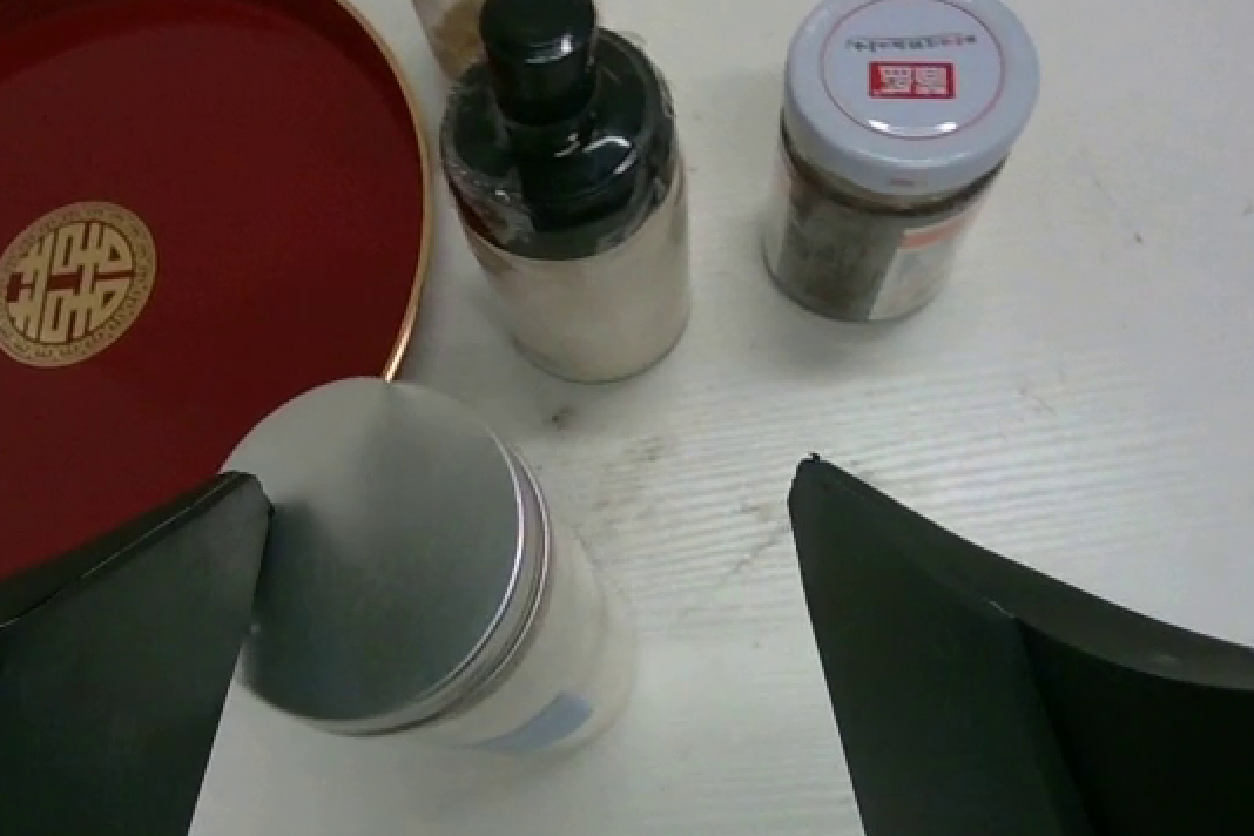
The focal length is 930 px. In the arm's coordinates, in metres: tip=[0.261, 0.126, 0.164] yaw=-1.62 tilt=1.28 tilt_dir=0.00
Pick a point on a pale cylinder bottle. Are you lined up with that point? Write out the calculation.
Pale cylinder bottle: at (407, 569)
Going straight down, the gripper lands at: (524, 489)
Error right in the image ≈ -0.016 m
Error up in the image ≈ -0.013 m
Image right, in the arm's axes = (cos(yaw), sin(yaw)) = (cos(-1.62), sin(-1.62)) = (-0.049, -0.999)
Image up, in the arm's axes = (-sin(yaw), cos(yaw)) = (0.999, -0.049)
Move = error right × image right + error up × image up = -0.016 × (-0.049, -0.999) + (-0.013) × (0.999, -0.049) = (-0.012, 0.017) m
Target = tip + move = (0.261, 0.126) + (-0.012, 0.017) = (0.249, 0.143) m
Length of the move = √((-0.012)² + 0.017²) = 0.021 m
Lined up (within 0.02 m)? 0.021 ≥ 0.02, so no
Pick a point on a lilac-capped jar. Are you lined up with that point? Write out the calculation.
Lilac-capped jar: at (900, 139)
Going straight down, the gripper lands at: (524, 489)
Error right in the image ≈ 0.082 m
Error up in the image ≈ 0.097 m
Image right, in the arm's axes = (cos(yaw), sin(yaw)) = (cos(-1.62), sin(-1.62)) = (-0.049, -0.999)
Image up, in the arm's axes = (-sin(yaw), cos(yaw)) = (0.999, -0.049)
Move = error right × image right + error up × image up = 0.082 × (-0.049, -0.999) + 0.097 × (0.999, -0.049) = (0.093, -0.087) m
Target = tip + move = (0.261, 0.126) + (0.093, -0.087) = (0.354, 0.039) m
Length of the move = √(0.093² + (-0.087)²) = 0.127 m
Lined up (within 0.02 m)? 0.127 ≥ 0.02, so no
